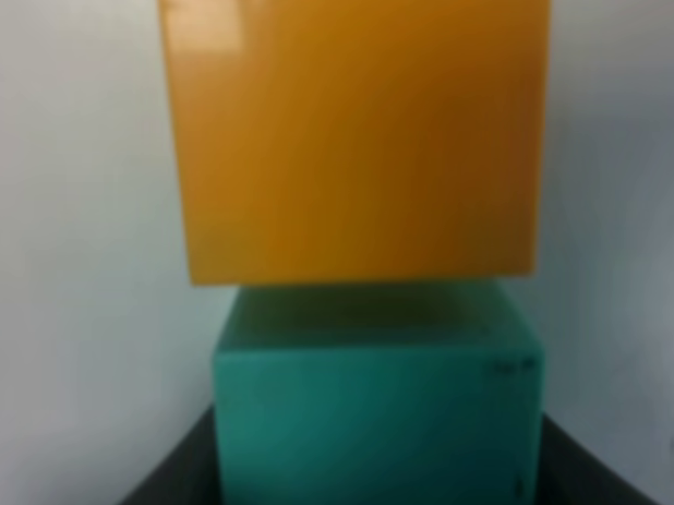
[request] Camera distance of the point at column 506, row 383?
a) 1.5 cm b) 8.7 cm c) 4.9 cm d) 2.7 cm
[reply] b)
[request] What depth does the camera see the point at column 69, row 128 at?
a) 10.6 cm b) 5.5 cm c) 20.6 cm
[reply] a)
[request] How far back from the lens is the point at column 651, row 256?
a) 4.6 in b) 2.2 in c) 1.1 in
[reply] a)
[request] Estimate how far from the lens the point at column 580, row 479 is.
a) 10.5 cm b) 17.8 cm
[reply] a)
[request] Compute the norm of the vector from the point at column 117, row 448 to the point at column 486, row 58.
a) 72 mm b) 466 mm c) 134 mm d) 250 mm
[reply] a)
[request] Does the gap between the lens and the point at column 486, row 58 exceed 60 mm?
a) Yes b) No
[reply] a)
